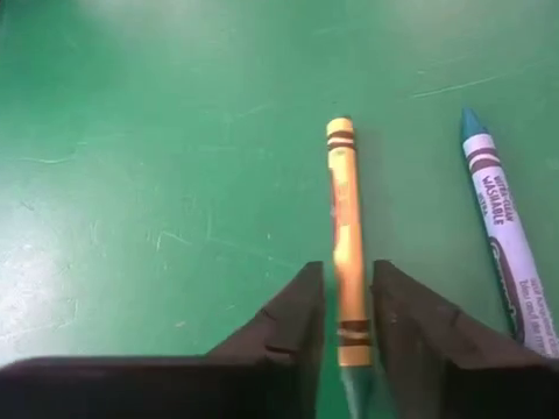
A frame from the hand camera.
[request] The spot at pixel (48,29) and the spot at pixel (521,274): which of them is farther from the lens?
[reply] the spot at pixel (48,29)
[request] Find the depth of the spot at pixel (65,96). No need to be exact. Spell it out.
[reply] eighteen centimetres
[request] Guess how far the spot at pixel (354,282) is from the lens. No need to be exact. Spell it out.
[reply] ten centimetres
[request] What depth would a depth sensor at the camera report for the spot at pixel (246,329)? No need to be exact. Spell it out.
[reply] seven centimetres
